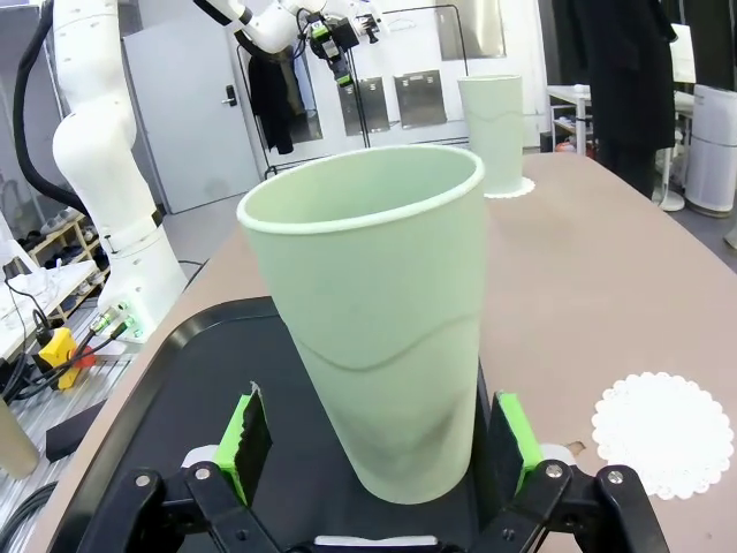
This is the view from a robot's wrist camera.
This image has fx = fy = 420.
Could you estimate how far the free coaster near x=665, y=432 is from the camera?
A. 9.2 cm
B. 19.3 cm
B. 19.3 cm

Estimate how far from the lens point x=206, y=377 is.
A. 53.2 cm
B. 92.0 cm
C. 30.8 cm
C. 30.8 cm

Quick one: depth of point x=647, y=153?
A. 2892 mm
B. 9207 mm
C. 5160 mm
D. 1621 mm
D. 1621 mm

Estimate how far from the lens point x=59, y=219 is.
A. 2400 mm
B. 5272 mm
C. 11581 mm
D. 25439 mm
A. 2400 mm

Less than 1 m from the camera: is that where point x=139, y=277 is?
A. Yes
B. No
A. Yes

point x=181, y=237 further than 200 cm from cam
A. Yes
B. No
A. Yes

